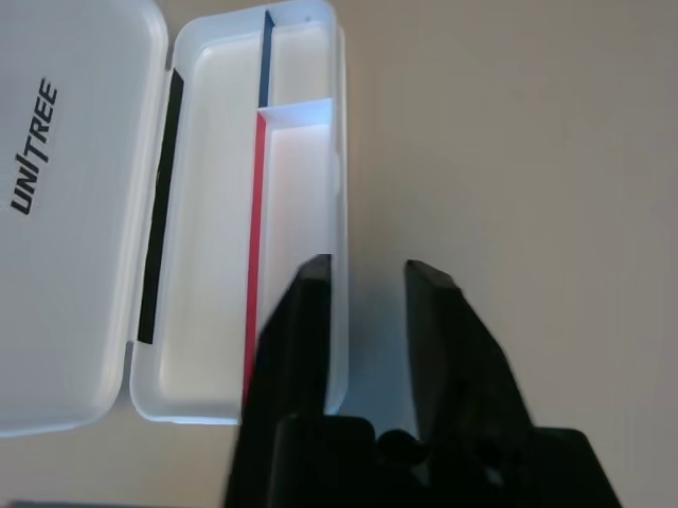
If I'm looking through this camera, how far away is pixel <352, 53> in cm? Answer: around 20.2 cm
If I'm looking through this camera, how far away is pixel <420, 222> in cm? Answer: around 16.6 cm
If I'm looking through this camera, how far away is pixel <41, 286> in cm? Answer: around 13.5 cm
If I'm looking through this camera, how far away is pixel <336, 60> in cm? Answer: around 19.5 cm
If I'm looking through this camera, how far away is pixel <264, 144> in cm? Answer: around 19.6 cm
